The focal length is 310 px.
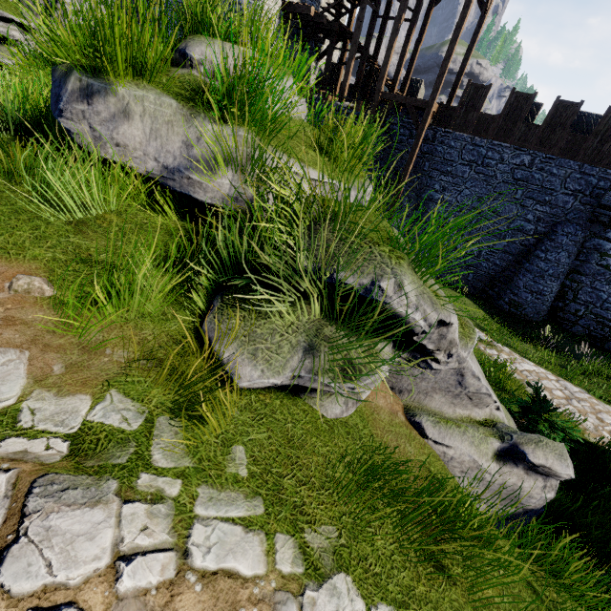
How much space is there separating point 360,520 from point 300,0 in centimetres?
2543

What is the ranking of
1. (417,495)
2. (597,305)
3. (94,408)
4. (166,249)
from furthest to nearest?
1. (597,305)
2. (166,249)
3. (417,495)
4. (94,408)

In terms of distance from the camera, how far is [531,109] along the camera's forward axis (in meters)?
17.2

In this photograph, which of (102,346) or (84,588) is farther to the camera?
(102,346)

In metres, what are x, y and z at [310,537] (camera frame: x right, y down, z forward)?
(0.03, 1.26, 1.66)

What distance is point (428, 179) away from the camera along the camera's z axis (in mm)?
17906

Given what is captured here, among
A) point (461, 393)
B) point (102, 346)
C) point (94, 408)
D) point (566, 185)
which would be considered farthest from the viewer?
point (566, 185)

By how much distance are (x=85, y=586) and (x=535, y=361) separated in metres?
12.5

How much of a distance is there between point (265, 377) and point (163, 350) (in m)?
0.75

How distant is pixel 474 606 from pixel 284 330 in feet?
6.83

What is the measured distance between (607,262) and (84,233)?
826 inches

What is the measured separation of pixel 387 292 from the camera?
2.18 m

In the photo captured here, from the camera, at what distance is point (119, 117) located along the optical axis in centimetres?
276

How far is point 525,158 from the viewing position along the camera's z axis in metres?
15.3

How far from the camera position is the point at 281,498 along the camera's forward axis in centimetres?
178

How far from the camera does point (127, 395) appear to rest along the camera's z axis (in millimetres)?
1806

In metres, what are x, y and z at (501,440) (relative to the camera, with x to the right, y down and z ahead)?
(2.23, 1.53, 3.47)

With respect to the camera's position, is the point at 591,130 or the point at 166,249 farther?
the point at 591,130

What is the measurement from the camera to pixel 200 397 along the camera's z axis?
6.71ft

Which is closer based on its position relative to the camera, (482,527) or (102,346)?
(102,346)

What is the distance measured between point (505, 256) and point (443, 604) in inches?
759

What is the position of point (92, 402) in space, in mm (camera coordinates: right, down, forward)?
(-1180, 536, 1689)

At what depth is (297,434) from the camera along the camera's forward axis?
225 cm
